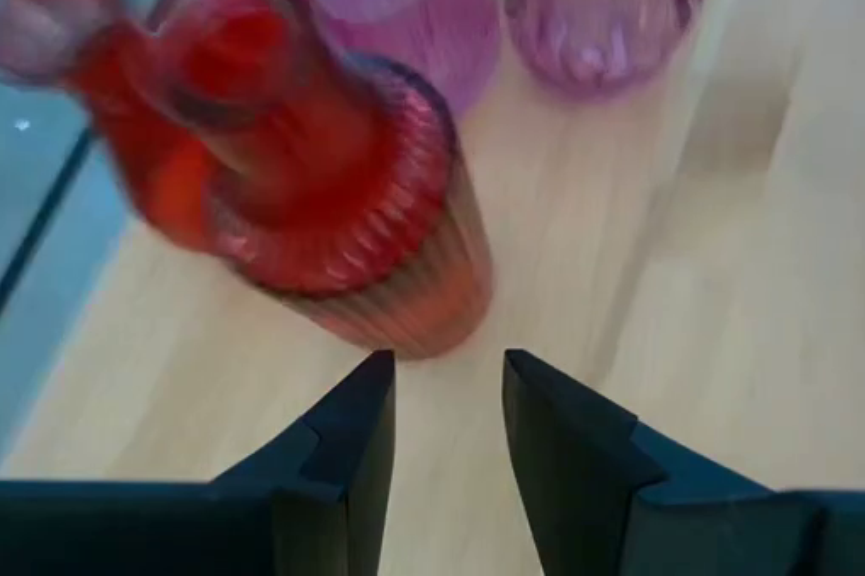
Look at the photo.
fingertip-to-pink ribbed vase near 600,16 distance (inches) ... 4.6
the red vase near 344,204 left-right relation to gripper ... left
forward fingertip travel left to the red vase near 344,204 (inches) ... 0.9
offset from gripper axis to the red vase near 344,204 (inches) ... 0.8 to the left; 1.1 up
